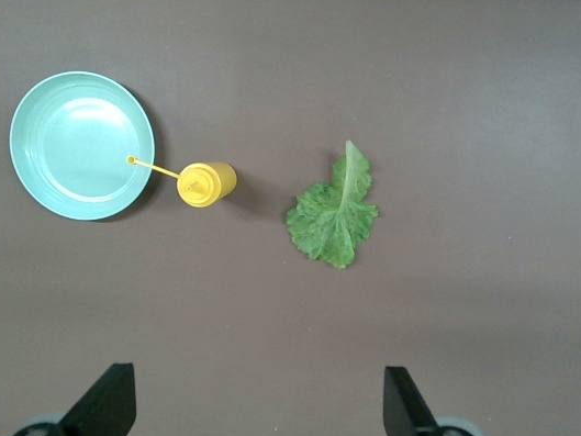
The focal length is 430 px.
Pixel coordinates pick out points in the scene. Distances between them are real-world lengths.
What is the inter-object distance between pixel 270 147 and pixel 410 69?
0.216 m

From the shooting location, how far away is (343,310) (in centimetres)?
62.0

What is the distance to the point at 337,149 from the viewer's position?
1.937 feet

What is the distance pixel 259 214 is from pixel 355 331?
221 mm

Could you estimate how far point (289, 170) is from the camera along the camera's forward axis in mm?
596

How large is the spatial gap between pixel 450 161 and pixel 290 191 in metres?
0.226

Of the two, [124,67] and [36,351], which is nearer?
[124,67]

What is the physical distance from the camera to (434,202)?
59.6 centimetres

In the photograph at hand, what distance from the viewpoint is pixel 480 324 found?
61.7 centimetres

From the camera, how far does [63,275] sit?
62.5 cm

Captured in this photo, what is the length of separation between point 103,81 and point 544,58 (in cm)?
59.0

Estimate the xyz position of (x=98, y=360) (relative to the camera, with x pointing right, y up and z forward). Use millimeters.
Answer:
(-292, -217, 641)

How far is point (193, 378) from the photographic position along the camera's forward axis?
0.640 m

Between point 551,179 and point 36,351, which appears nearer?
point 551,179

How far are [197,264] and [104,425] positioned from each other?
498 mm

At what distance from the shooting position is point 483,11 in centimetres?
56.1

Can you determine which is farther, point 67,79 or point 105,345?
point 105,345

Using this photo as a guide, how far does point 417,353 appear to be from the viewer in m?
0.625

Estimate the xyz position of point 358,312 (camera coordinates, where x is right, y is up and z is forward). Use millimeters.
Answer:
(100, -138, 620)

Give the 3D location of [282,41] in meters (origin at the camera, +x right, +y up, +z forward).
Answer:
(-0.010, 0.238, 0.572)

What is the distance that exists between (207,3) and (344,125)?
0.807 ft
